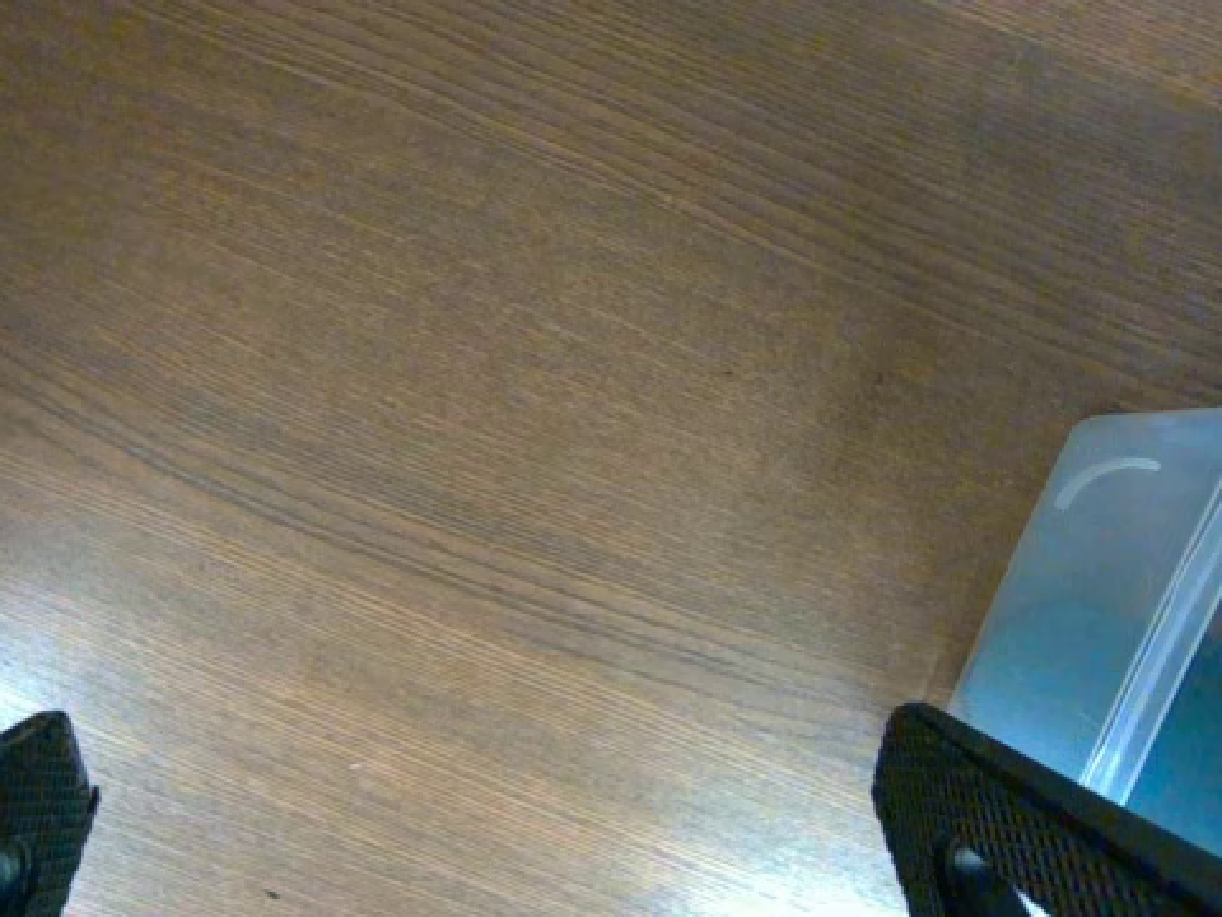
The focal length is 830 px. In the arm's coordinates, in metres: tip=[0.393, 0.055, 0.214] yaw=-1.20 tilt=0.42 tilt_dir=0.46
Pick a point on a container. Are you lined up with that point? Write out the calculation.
Container: pixel (1131, 678)
Spot straight below the gripper: (509, 525)
Error right in the picture ≈ 0.161 m
Error up in the picture ≈ -0.025 m
Picture right, in the arm's axes = (cos(yaw), sin(yaw)) = (cos(-1.20), sin(-1.20)) = (0.362, -0.932)
Picture up, in the arm's axes = (-sin(yaw), cos(yaw)) = (0.932, 0.362)
Move = error right · picture right + error up · picture up = 0.161 · (0.362, -0.932) + (-0.025) · (0.932, 0.362) = (0.035, -0.159) m
Goal = tip + move = (0.393, 0.055) + (0.035, -0.159) = (0.428, -0.104) m
Length of the move = √(0.035² + (-0.159)²) = 0.163 m
Lined up (within 0.02 m)? 0.163 ≥ 0.02, so no
